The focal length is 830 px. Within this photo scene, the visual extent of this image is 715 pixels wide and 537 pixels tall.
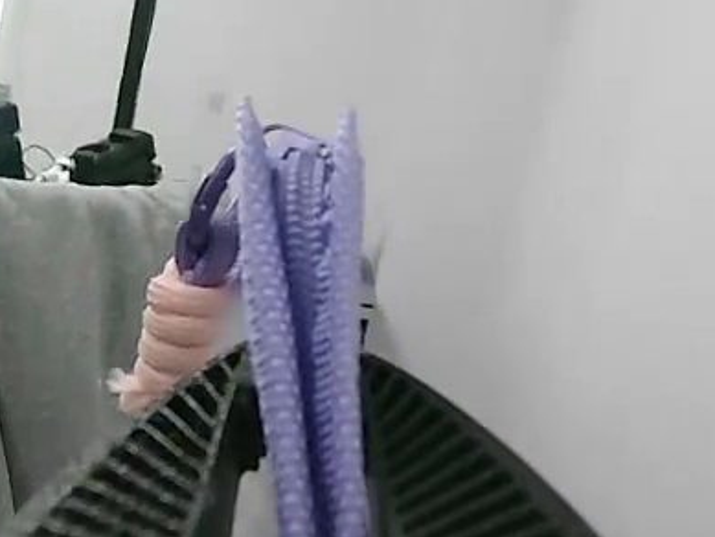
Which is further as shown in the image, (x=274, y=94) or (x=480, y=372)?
(x=274, y=94)

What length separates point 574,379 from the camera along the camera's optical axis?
113.9 centimetres

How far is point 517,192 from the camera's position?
1.43m

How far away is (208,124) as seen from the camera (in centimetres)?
182.4

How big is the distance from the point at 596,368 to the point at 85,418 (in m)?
0.69

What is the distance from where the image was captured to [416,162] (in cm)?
182.8

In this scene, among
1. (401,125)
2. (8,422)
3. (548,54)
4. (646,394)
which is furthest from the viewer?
(401,125)

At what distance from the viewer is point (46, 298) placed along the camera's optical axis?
0.59m

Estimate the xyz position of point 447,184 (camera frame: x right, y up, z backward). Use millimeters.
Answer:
(185, 172, -1696)

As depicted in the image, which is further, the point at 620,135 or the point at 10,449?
the point at 620,135

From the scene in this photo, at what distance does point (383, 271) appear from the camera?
1.92 m

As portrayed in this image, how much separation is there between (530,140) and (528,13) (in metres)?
0.25

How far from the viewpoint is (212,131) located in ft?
5.98

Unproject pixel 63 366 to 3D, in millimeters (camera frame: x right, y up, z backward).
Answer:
(-211, -70, -604)

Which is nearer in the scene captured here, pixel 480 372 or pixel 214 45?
pixel 480 372

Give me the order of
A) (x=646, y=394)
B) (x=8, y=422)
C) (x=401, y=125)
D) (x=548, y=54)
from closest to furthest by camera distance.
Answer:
1. (x=8, y=422)
2. (x=646, y=394)
3. (x=548, y=54)
4. (x=401, y=125)

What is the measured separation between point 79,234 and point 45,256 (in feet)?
0.12

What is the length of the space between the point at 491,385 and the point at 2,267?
0.99 m

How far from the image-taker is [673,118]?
1004mm

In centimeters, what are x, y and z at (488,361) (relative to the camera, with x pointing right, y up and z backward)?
(22.6, -16.0, -144.9)

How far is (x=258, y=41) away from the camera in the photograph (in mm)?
1794

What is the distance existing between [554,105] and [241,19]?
78.2 centimetres

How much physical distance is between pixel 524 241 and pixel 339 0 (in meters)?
0.73
